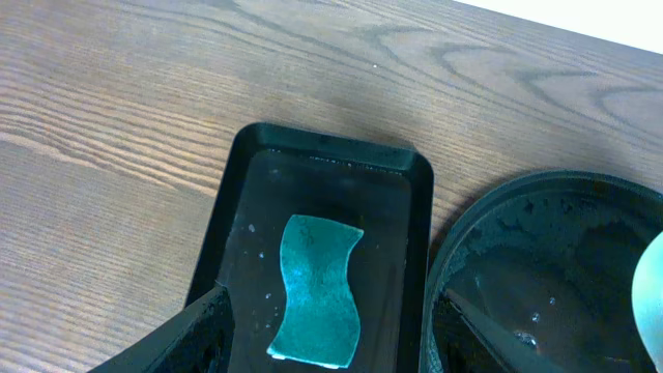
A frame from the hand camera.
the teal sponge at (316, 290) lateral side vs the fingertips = left
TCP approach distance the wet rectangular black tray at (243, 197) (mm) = 218
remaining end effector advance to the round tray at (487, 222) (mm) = 216
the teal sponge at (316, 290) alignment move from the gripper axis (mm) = left: 14, down: 124
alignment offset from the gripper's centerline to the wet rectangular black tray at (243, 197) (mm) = left: 87, down: 81
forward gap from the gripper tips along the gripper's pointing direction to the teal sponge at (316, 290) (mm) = 138
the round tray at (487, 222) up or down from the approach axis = down
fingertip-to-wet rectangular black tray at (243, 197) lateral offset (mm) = left: 87
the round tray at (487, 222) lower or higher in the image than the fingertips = higher
